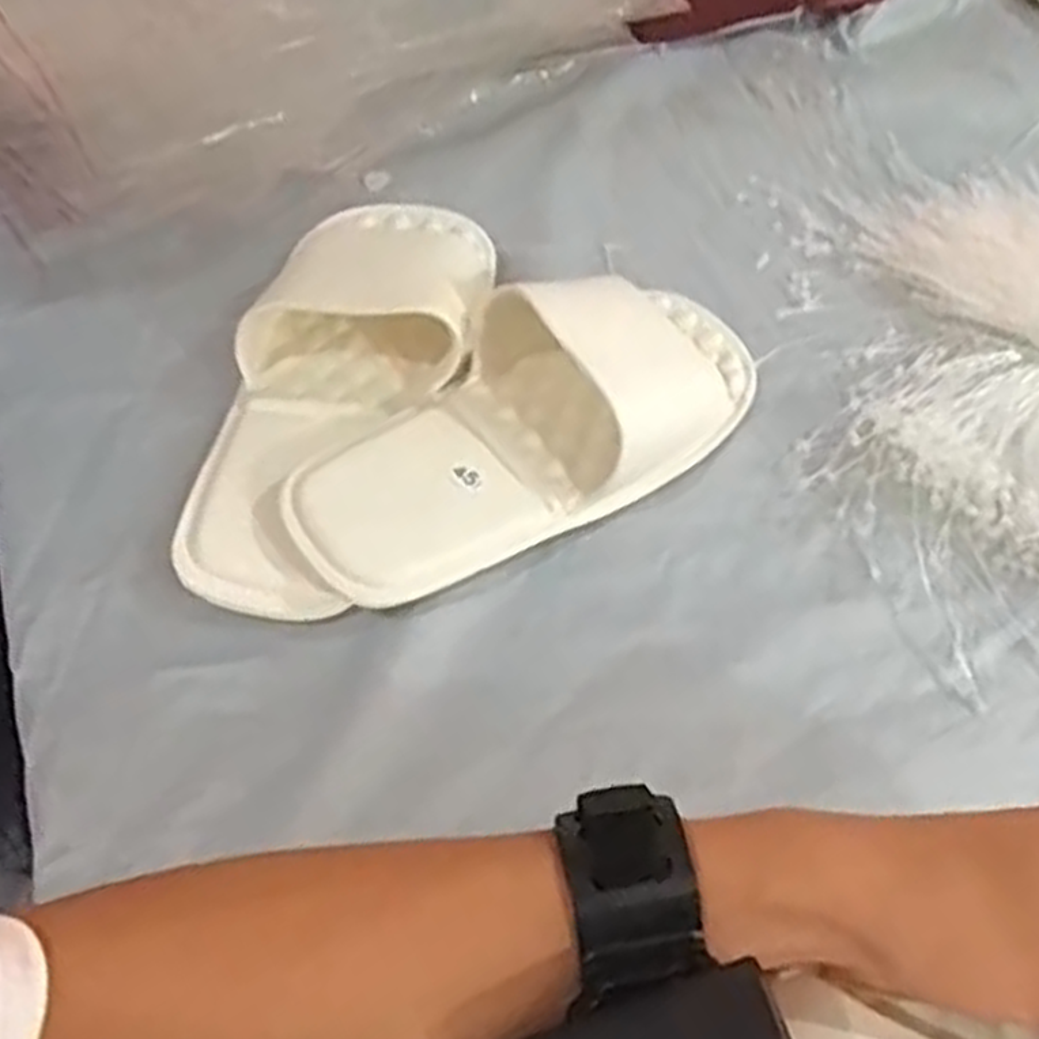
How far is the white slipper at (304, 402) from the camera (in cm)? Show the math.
Edge pixels: (421, 205), (232, 611)
Physical size across the view ≈ 19.4 cm
Size in the image = √((421 - 232)² + (611 - 205)²) = 448 px
Focal length ≈ 1080 px
Distance = focal length × physical size / size in the image = 1080 × 19.4 / 448 = 46.8 cm
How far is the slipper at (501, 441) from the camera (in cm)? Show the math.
Edge pixels: (291, 537), (722, 321)
Physical size across the view ≈ 20.2 cm
Size in the image = √((722 - 291)² + (537 - 321)²) = 482 px
Distance = focal length × physical size / size in the image = 1080 × 20.2 / 482 = 45.3 cm
